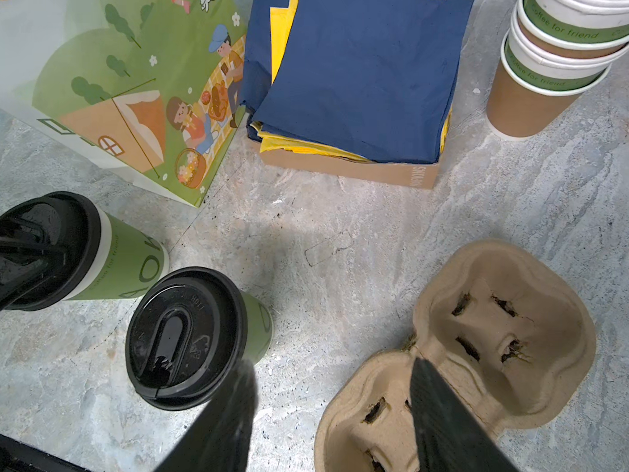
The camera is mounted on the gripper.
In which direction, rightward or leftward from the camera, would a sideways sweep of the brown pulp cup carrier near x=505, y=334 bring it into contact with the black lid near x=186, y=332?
Leftward
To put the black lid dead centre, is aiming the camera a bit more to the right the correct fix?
No
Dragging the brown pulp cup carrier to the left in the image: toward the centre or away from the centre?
Toward the centre
